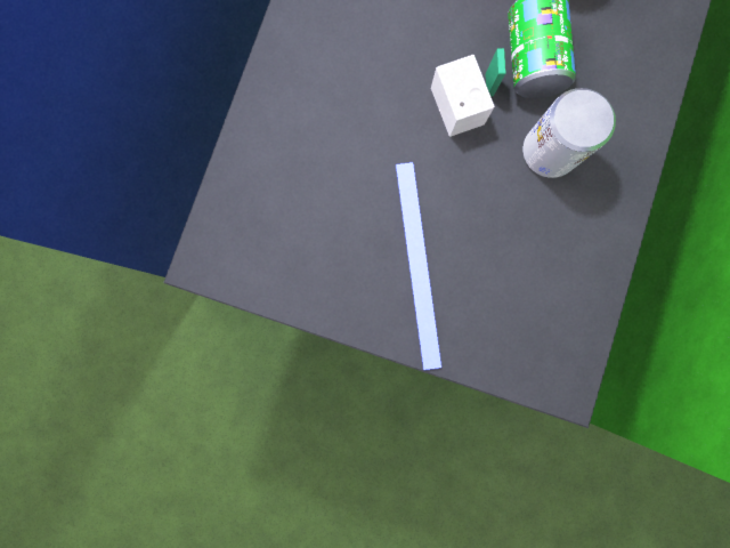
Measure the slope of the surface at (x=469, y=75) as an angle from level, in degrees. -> Around 0 degrees.
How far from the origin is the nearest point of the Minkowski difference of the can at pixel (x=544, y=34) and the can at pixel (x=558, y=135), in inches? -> Around 1.4 in.
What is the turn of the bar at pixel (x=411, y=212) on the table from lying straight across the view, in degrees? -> Around 83 degrees.
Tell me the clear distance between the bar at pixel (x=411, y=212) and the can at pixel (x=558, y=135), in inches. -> Around 5.7 in.
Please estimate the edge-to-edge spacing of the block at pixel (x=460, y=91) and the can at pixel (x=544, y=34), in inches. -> Around 1.7 in.
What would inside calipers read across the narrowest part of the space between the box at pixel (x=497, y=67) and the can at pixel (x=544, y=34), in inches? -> Around 0.7 in.
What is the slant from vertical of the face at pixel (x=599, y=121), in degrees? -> Around 90 degrees.
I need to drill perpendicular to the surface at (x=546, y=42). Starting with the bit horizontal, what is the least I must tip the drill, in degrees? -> Around 80 degrees.
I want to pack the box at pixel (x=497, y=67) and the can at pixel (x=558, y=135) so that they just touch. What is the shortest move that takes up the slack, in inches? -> Around 2.7 in.
